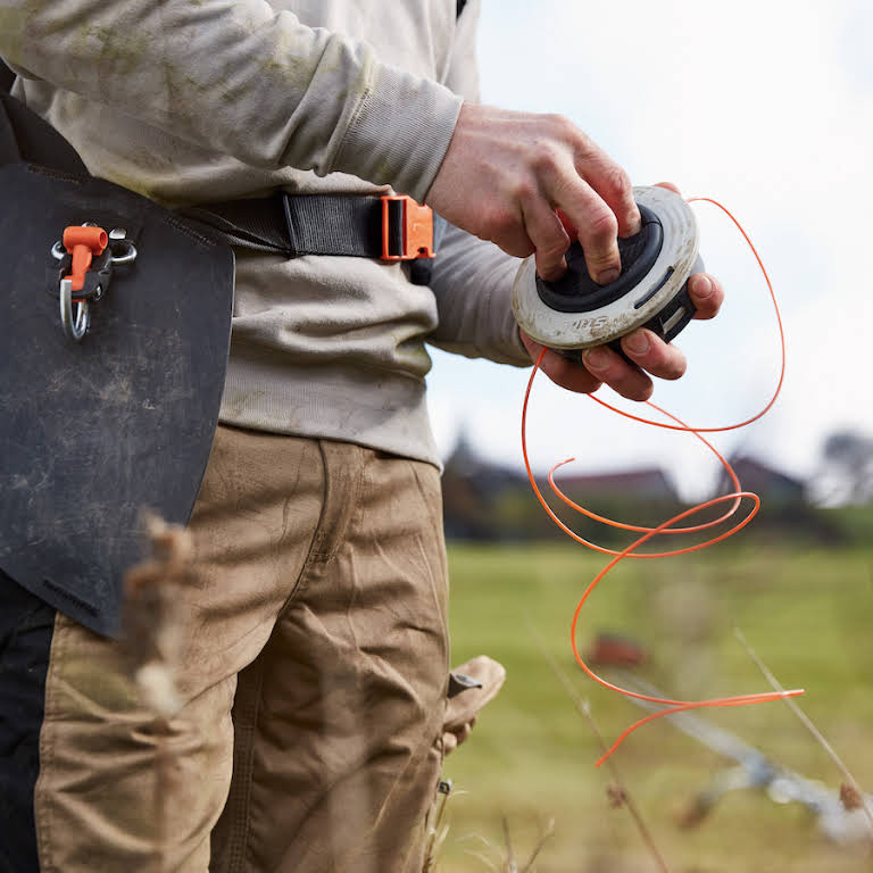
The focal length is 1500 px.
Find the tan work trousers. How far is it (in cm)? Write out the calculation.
Position in the image: (267, 680)
Opposite edges: (131, 871), (421, 465)
Size in pixels = √((421 - 131)² + (871 - 465)²) = 499 px
Physical size ≈ 42.8 cm
Depth = focal length · physical size / size in pixels = 1500 · 42.8 / 499 = 128.7 cm
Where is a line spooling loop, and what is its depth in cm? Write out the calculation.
Position in the image: (667, 524)
Opposite edges: (599, 765), (699, 197)
Size in pixels = √((699 - 599)² + (765 - 197)²) = 577 px
Physical size ≈ 46.5 cm
Depth = focal length · physical size / size in pixels = 1500 · 46.5 / 577 = 120.9 cm
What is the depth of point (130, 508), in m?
1.133
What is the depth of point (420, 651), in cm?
137.2
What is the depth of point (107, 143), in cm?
120.4
